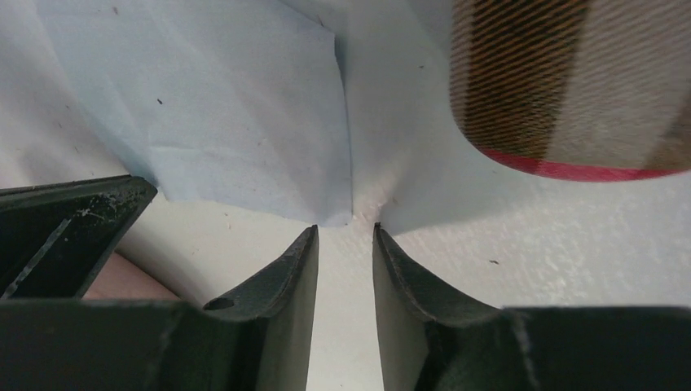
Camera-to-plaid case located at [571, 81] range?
2.5 in
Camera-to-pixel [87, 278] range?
6.2 in
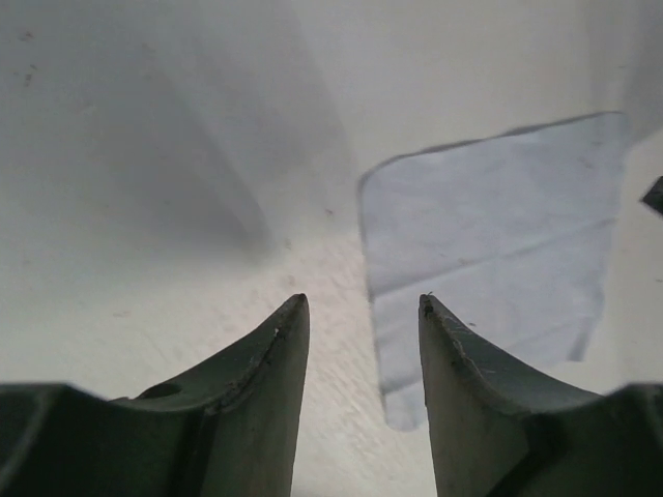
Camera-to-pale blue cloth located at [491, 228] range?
7.4 in
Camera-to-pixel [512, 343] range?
8.8 in
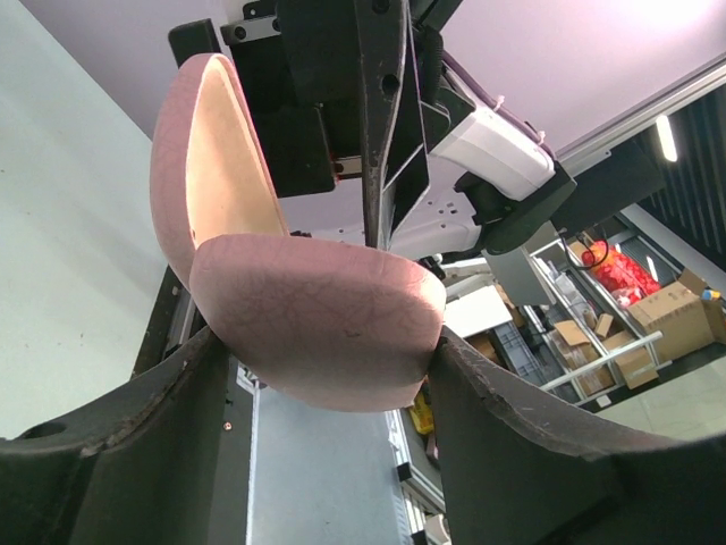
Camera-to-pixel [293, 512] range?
20.7 in
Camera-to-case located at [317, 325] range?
4.4 in
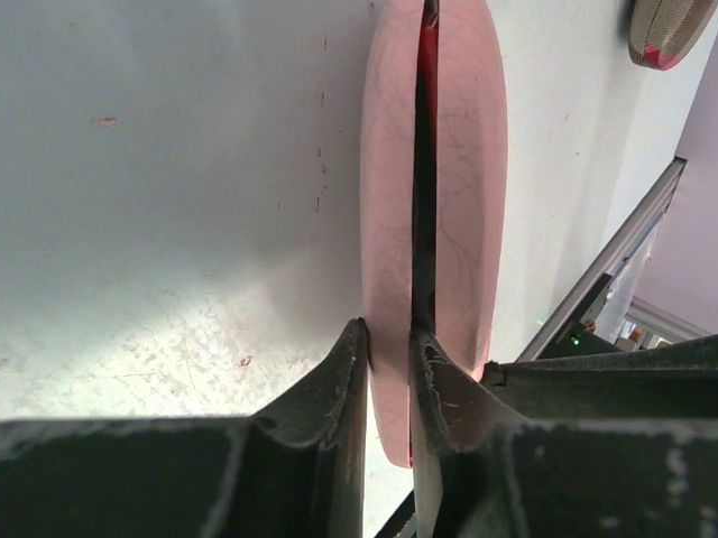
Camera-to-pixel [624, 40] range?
10.8 in
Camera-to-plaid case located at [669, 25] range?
9.3 in
